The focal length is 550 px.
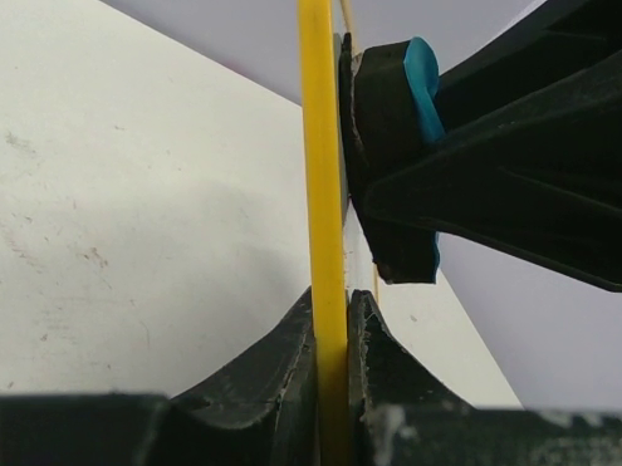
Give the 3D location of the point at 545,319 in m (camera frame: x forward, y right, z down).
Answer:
(0.755, 0.340, 0.125)

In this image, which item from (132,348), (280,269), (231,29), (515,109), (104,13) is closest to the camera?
(515,109)

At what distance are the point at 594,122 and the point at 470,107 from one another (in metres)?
0.04

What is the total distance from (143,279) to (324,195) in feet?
1.02

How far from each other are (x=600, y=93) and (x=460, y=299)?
76.2cm

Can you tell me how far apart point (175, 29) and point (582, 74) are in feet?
2.05

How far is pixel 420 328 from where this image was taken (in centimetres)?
65.0

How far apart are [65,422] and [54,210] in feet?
1.21

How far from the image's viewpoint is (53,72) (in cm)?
46.0

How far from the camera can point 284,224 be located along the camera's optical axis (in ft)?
1.90

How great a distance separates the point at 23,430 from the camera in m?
0.03

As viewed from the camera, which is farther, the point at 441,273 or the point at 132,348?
the point at 441,273

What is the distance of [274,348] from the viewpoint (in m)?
0.10

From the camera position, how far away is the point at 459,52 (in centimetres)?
88.6

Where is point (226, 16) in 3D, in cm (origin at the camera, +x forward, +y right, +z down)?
(67.9, -10.1, -26.5)

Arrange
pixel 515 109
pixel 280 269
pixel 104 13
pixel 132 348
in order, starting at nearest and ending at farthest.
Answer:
pixel 515 109 < pixel 132 348 < pixel 280 269 < pixel 104 13

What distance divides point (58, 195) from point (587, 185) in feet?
1.13

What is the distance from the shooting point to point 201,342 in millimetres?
386

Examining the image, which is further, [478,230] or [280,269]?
[280,269]

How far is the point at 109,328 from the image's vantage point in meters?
0.34

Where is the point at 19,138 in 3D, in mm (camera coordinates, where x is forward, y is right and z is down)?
(387, -197, -64)

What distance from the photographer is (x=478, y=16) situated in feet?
2.75
